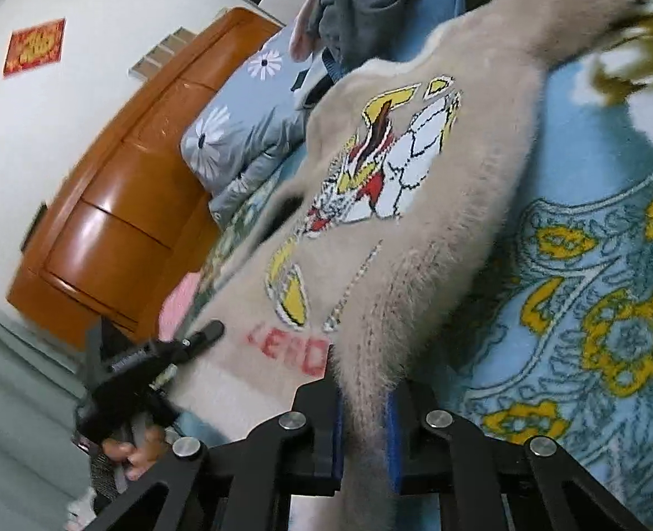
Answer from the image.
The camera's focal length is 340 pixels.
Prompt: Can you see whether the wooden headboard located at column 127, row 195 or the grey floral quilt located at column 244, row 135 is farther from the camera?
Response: wooden headboard

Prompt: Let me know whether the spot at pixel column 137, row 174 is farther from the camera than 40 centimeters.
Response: Yes

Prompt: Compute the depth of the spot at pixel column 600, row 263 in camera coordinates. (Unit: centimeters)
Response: 9.6

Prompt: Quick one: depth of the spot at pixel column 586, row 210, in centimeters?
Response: 10.8

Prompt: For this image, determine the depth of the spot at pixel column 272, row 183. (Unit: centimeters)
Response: 82.0

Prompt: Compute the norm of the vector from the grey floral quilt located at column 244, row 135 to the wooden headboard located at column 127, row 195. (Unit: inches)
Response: 19.4

